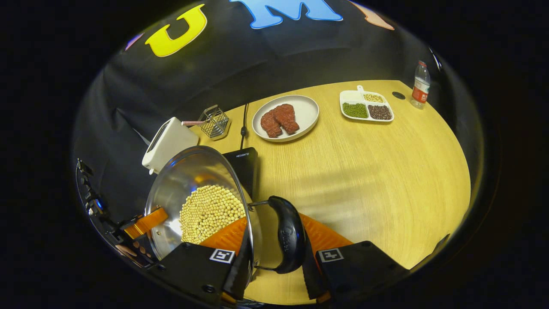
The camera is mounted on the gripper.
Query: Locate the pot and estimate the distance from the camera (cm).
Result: column 184, row 180, 21.8 cm
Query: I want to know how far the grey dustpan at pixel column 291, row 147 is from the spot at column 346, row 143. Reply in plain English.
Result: No grey dustpan in view, so I can't say.
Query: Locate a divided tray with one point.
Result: column 347, row 96
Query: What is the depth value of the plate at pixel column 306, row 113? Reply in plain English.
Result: Estimated at 38.2 cm.
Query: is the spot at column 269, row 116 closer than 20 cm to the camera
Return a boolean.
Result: false
